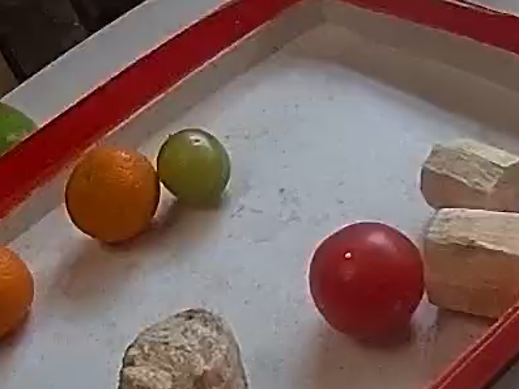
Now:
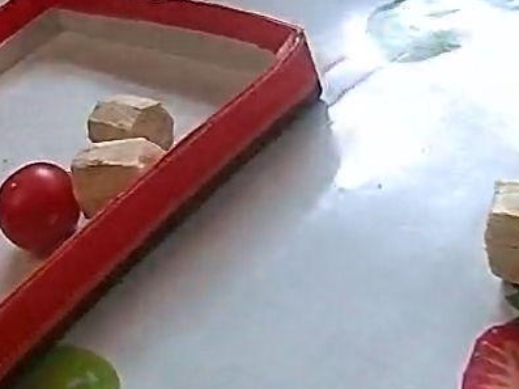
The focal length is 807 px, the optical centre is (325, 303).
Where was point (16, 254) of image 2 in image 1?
[329, 336]
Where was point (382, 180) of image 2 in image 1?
out of view
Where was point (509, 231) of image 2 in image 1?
out of view
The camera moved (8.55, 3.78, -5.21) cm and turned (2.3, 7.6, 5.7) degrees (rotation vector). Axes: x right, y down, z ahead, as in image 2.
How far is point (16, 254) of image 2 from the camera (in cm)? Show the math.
Match in image 1: (329, 336)
Lens distortion: too large to triangulate
Depth by eye ≈ 28.7 cm
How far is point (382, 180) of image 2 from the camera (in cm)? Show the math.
Match in image 1: out of view, so can't triangulate
Depth by eye ≈ 26.8 cm
